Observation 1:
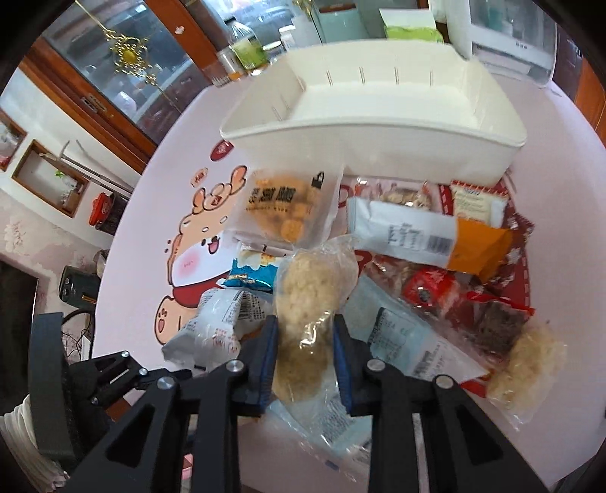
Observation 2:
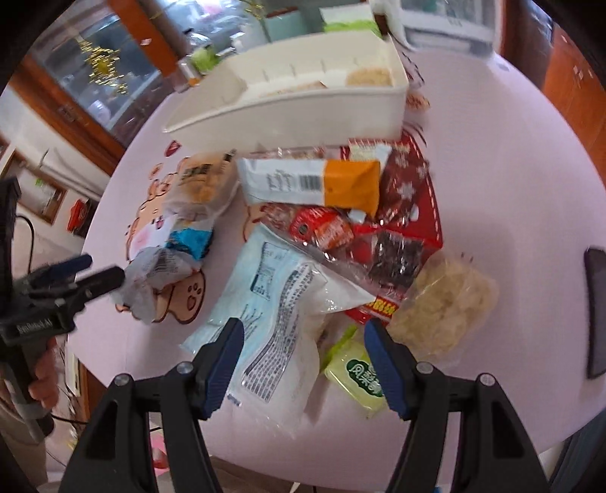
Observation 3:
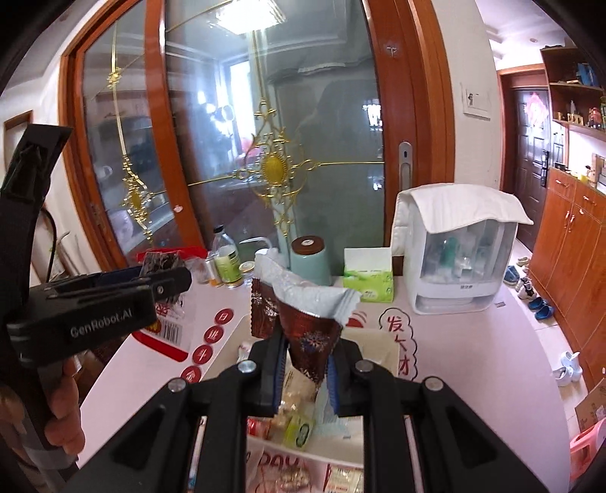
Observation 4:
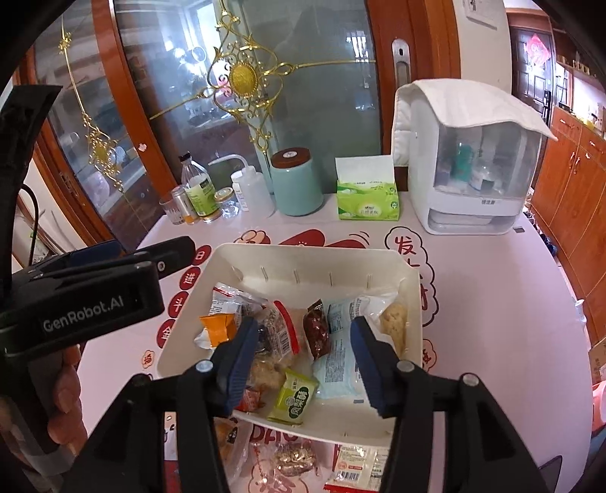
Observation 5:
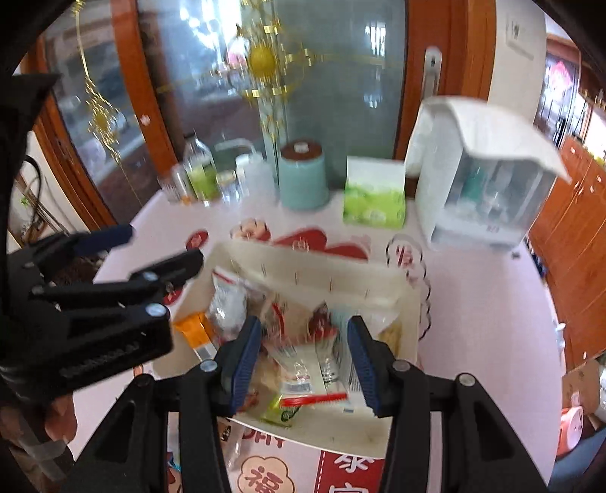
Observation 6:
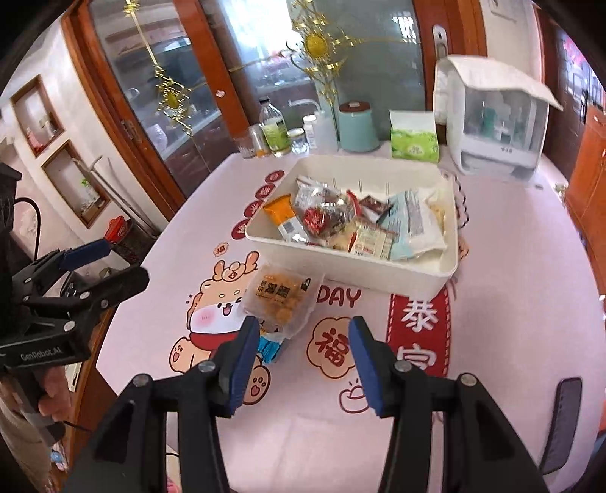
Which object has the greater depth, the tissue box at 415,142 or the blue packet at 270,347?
The tissue box.
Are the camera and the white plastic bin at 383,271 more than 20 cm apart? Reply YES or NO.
YES.
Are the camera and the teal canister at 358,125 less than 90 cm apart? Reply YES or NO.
YES.
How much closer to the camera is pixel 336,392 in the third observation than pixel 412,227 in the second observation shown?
12.6 cm.
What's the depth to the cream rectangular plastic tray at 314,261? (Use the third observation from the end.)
35.0 cm.
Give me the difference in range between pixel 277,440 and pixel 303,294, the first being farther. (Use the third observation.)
19.7 cm.
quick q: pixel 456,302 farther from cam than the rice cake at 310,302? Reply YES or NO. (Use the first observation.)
YES.
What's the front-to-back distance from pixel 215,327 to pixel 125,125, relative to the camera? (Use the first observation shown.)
59.8 cm.
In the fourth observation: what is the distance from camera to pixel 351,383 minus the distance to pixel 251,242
-27.0 cm.
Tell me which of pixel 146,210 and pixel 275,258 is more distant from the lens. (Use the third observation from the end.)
Pixel 146,210.
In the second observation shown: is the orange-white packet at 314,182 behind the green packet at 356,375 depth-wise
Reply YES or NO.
YES.
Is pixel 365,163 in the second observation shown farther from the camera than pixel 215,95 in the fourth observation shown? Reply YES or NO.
NO.
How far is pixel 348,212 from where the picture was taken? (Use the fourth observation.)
46.7 cm.
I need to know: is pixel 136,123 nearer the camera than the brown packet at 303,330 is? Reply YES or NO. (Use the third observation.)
NO.
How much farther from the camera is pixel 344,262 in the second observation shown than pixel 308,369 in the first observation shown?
7.3 cm.
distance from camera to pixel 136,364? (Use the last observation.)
35.4 cm.
